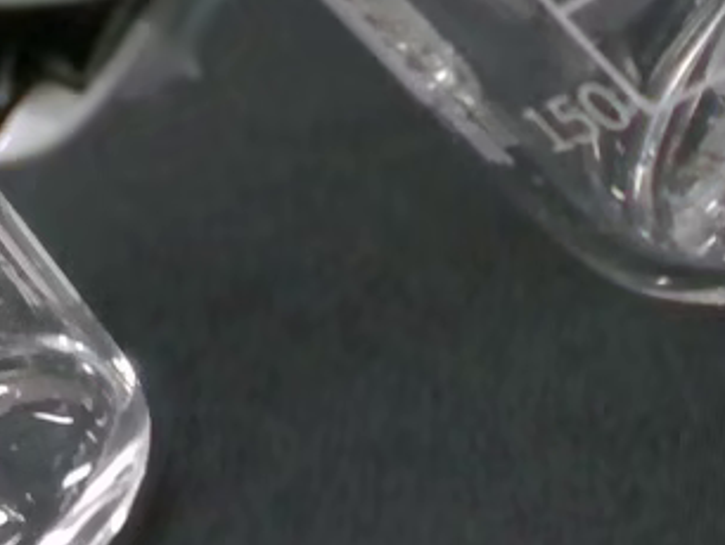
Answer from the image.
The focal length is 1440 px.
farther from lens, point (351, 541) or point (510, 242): point (510, 242)
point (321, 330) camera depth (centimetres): 22
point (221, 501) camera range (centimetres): 20
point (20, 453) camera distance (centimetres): 22
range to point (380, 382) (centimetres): 21
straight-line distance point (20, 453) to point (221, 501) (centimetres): 4
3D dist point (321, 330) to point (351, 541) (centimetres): 4
